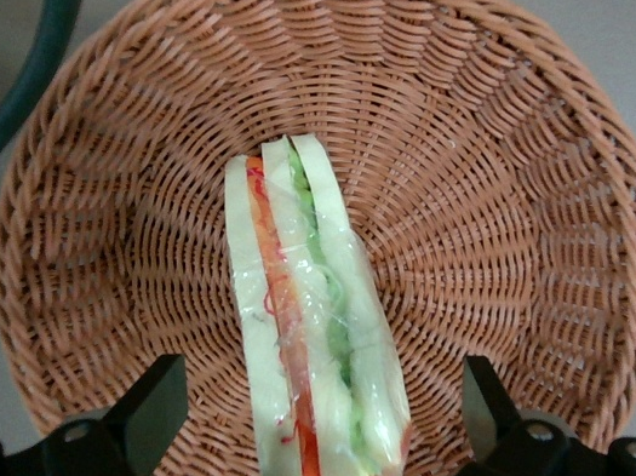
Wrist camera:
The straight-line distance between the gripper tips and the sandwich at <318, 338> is 0.01 meters.
